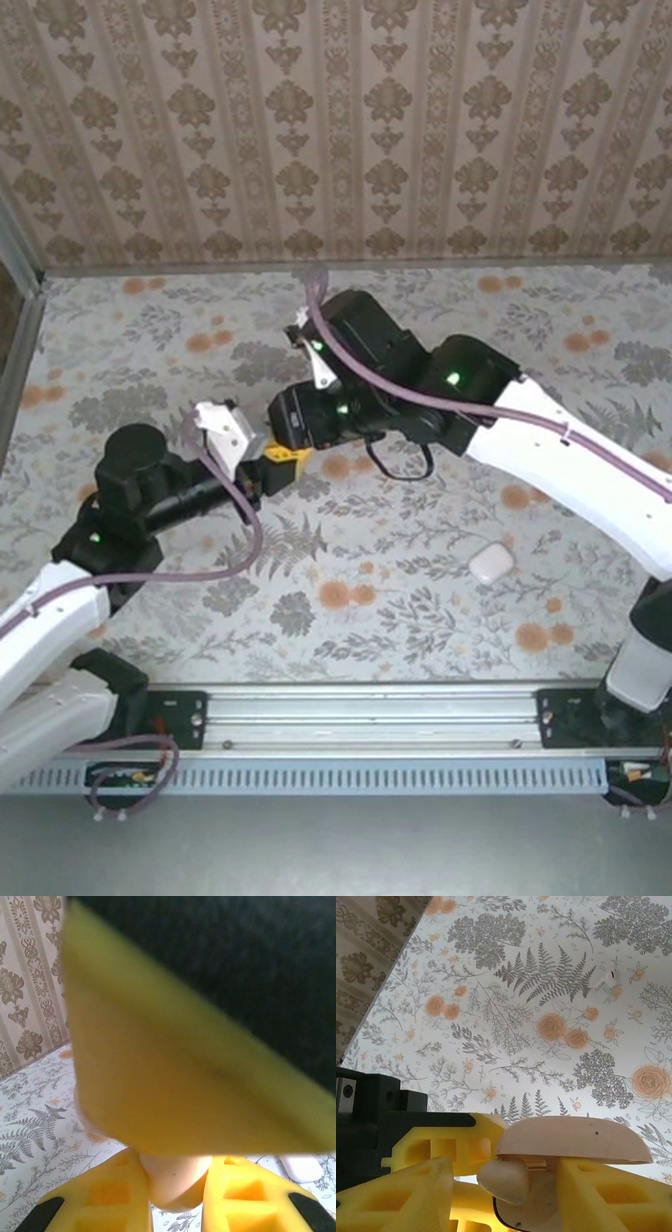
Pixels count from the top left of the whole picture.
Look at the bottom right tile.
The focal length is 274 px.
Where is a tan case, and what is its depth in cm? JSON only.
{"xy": [575, 1141], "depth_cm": 8.6}
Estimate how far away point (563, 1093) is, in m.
0.369
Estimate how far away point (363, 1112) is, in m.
0.136
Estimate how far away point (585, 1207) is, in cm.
6.2
